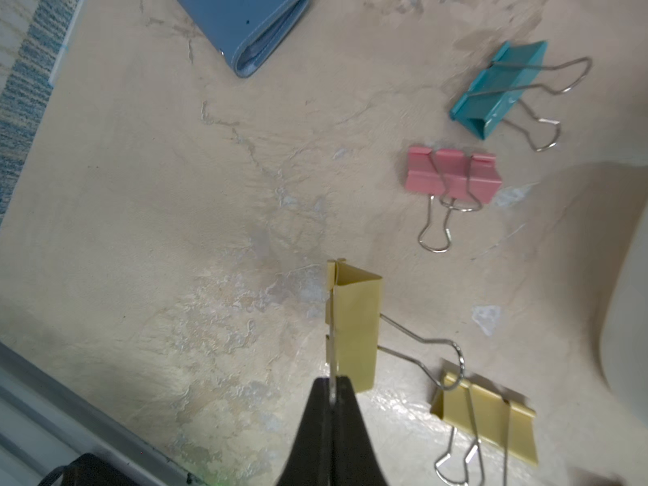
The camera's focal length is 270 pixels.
Find the depth of the spot at pixel (320,155). A rough figure will do. Spell it out. -> One hundred seventy-nine millimetres.
Find how much deeper the spot at pixel (99,174) is than the spot at pixel (607,180) in this image. A rough figure will do. Spell it out. -> Sixty-five millimetres.
i need the depth for the spot at pixel (493,430)
A rough figure will do. Spell it out. -> One hundred forty-one millimetres.
